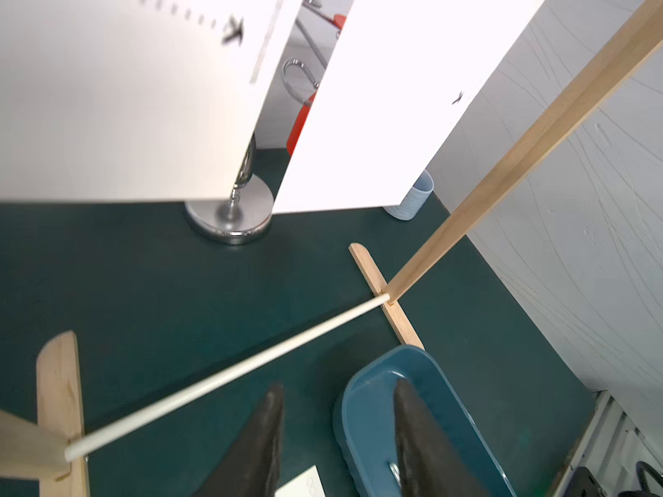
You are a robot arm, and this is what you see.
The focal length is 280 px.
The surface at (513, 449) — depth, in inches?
17.0
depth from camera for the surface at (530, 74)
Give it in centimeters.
57.3
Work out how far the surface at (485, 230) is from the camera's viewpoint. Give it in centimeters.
71.2
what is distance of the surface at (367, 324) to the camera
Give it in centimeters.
45.6
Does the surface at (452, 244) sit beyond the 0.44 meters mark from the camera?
nope
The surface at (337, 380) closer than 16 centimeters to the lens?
nope
